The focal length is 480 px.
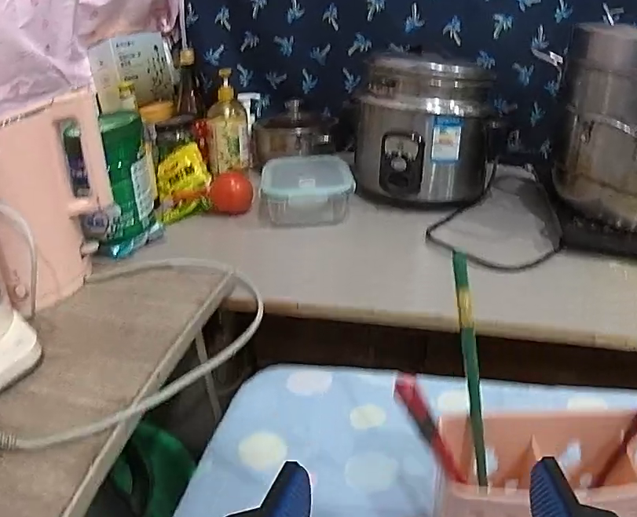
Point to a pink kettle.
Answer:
(47, 194)

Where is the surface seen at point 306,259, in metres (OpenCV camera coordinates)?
(-0.017, 0.001, 0.679)

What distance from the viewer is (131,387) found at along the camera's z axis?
1.354 ft

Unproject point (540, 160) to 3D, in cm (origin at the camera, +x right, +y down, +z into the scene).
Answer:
(50.3, -24.5, 102.9)

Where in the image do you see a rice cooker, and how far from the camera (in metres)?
(424, 139), 0.747 metres

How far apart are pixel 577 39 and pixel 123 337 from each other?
753 mm

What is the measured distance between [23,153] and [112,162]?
0.178 m

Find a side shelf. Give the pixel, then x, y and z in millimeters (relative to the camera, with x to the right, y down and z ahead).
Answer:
(23, 460), at (-264, 154, 334)

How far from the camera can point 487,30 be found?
35.14 inches

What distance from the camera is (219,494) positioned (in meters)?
0.382

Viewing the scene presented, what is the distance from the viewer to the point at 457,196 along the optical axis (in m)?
0.806

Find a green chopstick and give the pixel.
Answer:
[470, 365]

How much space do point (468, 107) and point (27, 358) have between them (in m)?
0.711

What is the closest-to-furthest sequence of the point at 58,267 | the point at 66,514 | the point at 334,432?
the point at 66,514, the point at 334,432, the point at 58,267

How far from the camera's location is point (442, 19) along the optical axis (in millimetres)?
908

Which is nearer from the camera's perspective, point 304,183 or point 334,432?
point 334,432

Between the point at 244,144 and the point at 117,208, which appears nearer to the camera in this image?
the point at 117,208

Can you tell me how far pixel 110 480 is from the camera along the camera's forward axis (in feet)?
1.744

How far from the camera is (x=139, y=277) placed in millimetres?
603

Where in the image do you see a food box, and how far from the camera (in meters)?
(306, 190), 0.742 meters

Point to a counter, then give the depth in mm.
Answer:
(573, 296), 568 mm

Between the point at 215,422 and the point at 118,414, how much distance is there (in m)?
0.328

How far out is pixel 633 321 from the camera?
0.514m
